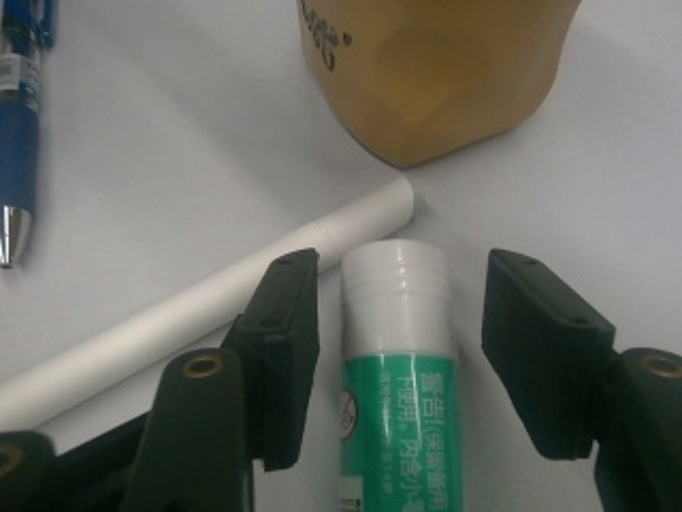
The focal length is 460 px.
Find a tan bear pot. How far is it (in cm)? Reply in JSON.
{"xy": [433, 65], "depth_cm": 10.5}
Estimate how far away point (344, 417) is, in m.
0.092
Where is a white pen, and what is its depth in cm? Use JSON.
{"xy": [165, 329], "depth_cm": 10.9}
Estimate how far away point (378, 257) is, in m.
0.101
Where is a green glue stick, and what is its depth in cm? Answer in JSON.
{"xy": [397, 353], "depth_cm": 9.1}
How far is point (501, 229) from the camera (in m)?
0.132
